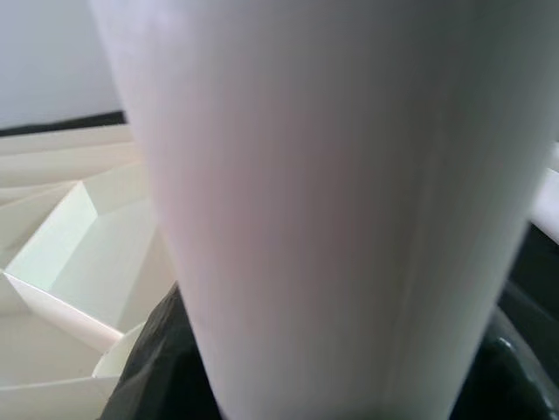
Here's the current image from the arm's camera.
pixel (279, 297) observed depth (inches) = 2
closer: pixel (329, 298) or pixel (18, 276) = pixel (329, 298)
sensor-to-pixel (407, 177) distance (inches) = 2
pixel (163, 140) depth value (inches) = 2
